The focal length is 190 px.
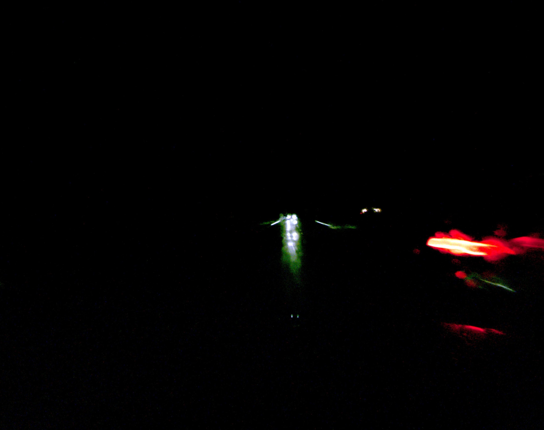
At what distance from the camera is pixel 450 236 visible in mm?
3149

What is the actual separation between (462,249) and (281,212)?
71067 mm

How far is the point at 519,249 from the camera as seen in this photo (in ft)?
8.58

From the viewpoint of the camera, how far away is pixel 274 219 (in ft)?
156

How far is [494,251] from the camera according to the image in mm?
2603

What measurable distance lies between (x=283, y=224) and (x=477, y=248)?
2650 centimetres

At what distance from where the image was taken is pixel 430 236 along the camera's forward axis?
3353 millimetres

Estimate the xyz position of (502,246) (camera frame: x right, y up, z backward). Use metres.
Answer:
(3.08, -0.40, -2.56)

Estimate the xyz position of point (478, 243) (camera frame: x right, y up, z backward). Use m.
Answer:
(3.12, -0.39, -2.90)

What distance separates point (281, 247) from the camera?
9.73 m

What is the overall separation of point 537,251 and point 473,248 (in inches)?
25.6

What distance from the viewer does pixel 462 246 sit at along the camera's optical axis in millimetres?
2852

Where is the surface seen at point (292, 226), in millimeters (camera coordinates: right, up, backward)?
(2621, -1240, -25213)

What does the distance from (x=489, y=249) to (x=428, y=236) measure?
0.80 meters

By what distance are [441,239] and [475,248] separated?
1.33 feet

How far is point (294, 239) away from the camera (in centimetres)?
1282

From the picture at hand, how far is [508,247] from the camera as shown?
257 cm

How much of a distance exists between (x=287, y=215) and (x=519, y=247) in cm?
7460
